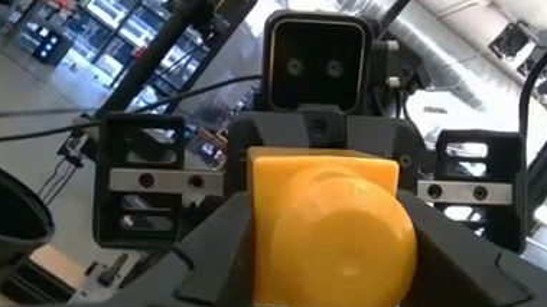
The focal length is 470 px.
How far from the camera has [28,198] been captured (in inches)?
22.86

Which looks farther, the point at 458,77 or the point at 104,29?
the point at 104,29

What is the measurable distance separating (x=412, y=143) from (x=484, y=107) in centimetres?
460.6

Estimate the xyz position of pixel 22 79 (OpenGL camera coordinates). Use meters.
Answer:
(-2.635, 0.775, -4.868)

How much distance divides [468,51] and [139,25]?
3480 millimetres

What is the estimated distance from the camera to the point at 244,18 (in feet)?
3.24

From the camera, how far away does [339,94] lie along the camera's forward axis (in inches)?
8.84

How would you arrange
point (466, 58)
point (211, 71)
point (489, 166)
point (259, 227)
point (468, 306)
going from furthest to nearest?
point (466, 58)
point (211, 71)
point (489, 166)
point (259, 227)
point (468, 306)

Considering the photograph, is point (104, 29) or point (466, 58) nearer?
point (466, 58)

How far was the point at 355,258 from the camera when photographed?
0.268ft

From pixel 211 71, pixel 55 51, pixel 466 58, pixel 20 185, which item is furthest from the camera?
pixel 55 51

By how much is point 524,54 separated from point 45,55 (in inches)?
188.35

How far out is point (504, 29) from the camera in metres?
3.76

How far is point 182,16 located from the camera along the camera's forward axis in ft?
3.64

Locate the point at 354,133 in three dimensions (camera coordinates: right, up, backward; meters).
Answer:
(0.032, 0.008, -0.184)

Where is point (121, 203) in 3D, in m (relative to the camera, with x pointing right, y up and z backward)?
(-0.064, -0.021, -0.200)

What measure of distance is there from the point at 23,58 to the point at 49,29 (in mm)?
428

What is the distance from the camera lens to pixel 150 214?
8.00 inches

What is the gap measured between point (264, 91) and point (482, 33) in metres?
4.49

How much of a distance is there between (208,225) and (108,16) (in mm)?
5601

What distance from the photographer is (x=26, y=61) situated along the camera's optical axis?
509.5 centimetres

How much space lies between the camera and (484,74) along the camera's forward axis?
4305 millimetres
